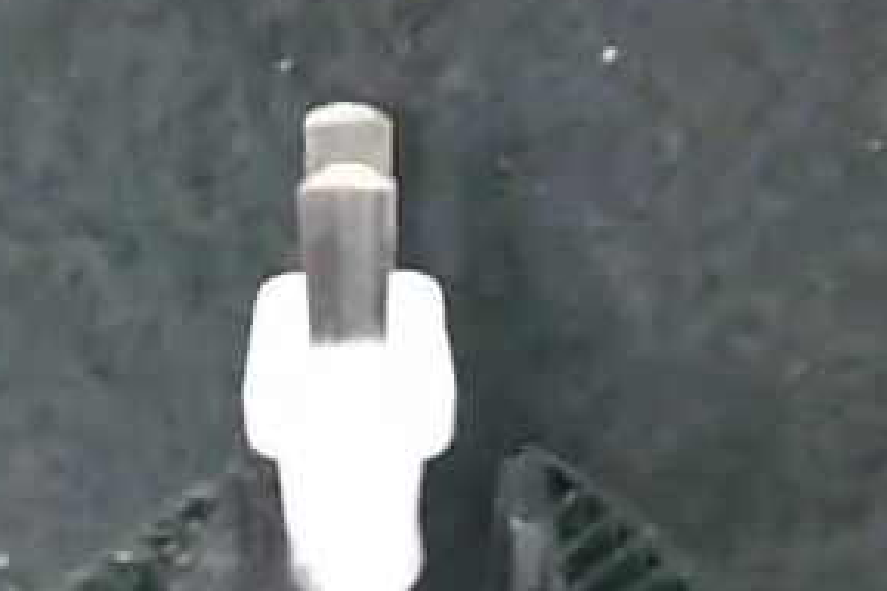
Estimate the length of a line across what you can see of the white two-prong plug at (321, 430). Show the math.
Actual size ≈ 1.6 cm
Endpoints: (245, 430), (452, 430)
Size in pixels = 452 − 245 = 207 px
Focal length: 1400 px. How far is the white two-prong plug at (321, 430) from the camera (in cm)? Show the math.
Depth = focal length × actual size ÷ size in pixels = 1400 × 1.6 ÷ 207 = 10.8 cm
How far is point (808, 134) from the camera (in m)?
0.11
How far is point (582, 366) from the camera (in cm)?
11.8
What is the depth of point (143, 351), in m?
0.12
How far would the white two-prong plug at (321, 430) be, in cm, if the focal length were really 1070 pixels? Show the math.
Depth = focal length × actual size ÷ size in pixels = 1070 × 1.6 ÷ 207 = 8.3 cm
